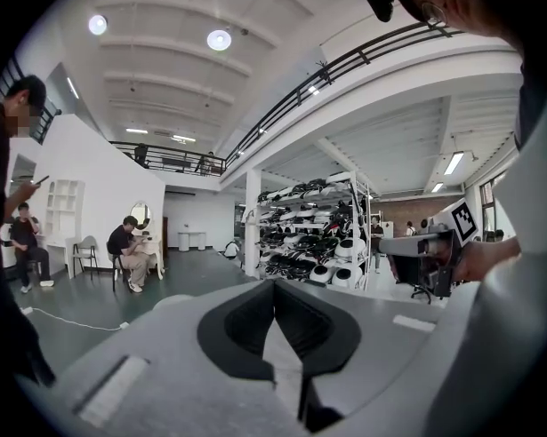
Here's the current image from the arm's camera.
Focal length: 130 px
What's the 3D distance the spot at (x=387, y=275) to the railed mezzanine at (x=166, y=155), in meters?
~8.49 m

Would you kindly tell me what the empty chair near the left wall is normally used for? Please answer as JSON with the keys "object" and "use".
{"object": "chair", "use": "sitting on"}

What is the direct line distance between the spot at (x=365, y=240) and the spot at (x=281, y=258), in meters?
Straight line: 1.43 m.

Please tell me the depth of the railed mezzanine at (x=166, y=155) as seen from the camera. Use meters.
Depth: 4.12 m.

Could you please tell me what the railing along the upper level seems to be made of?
The railing appears to be made of dark-painted metal.

The spot at (x=206, y=202) vs the spot at (x=264, y=95): how much deeper into the scene is the first, in meters?
It's 2.22 m farther away.

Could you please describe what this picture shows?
A wide-angle view from a gripper with black padded jaws shows a bright, white-walled indoor space with an upper level, shelves packed with black and white items, and several people standing or sitting around.

